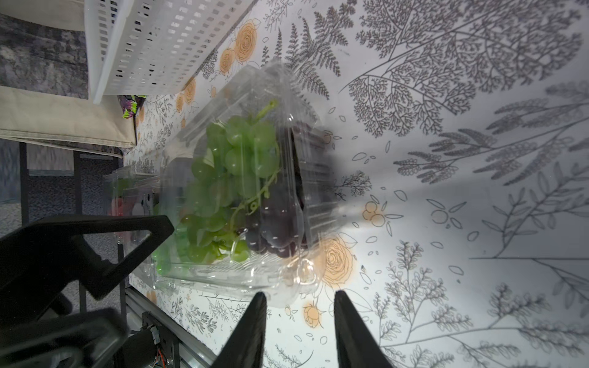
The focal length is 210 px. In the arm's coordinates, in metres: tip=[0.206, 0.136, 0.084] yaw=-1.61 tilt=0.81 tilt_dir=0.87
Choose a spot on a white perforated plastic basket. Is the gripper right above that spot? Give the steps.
White perforated plastic basket: pixel (150, 40)
Going straight down, the gripper lands at: (364, 258)
Offset right in the image: about -0.197 m
Offset up in the image: about 0.191 m
Image right, in the arm's axes = (cos(yaw), sin(yaw)) = (cos(-1.61), sin(-1.61)) = (-0.039, -0.999)
Image up, in the arm's axes = (-sin(yaw), cos(yaw)) = (0.999, -0.039)
Move = offset right * image right + offset up * image up = -0.197 * (-0.039, -0.999) + 0.191 * (0.999, -0.039) = (0.198, 0.189) m
New position = tip + move = (0.206, 0.136) + (0.198, 0.189) = (0.404, 0.325) m
Distance to move = sqrt(0.198^2 + 0.189^2) = 0.274 m
Lined up (within 0.02 m)? 0.274 >= 0.02, so no
